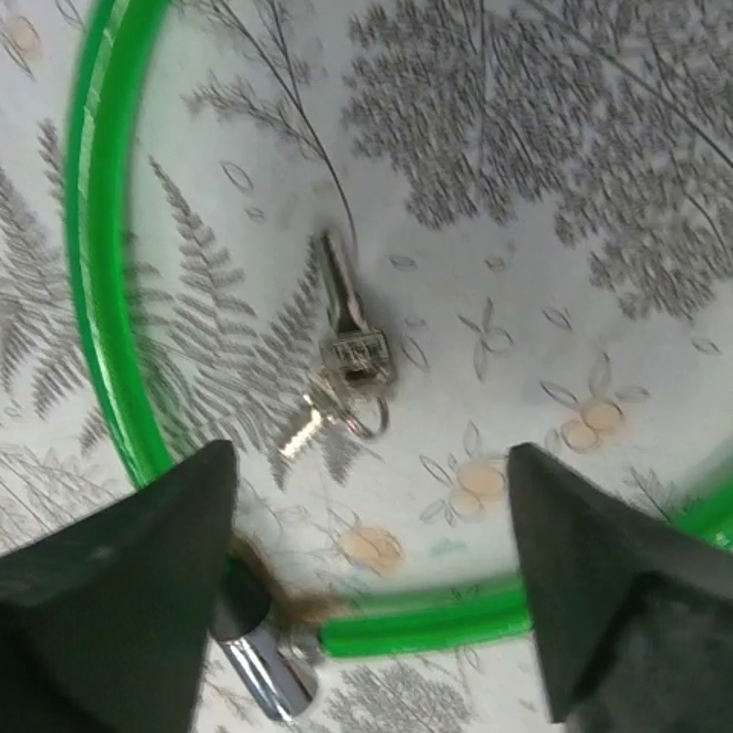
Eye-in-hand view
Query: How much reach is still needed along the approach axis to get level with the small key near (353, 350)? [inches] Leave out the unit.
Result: 1.2
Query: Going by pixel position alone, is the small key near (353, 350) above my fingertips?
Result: yes
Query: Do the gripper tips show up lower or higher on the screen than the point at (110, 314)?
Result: lower
